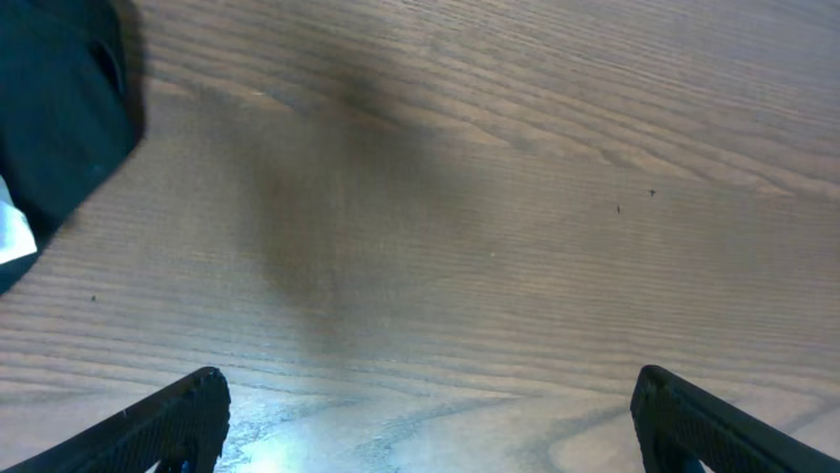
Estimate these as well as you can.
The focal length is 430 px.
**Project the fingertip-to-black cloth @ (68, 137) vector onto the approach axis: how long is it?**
6.0 in from the fingertips.

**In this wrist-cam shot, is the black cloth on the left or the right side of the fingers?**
For the black cloth, it's left.

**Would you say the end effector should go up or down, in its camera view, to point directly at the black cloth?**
Direction: up.

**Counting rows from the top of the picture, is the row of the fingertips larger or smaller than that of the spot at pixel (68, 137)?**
The row number is larger for the fingertips.

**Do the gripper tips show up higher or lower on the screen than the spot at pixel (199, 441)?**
In the picture, the gripper tips appear higher than the spot at pixel (199, 441).

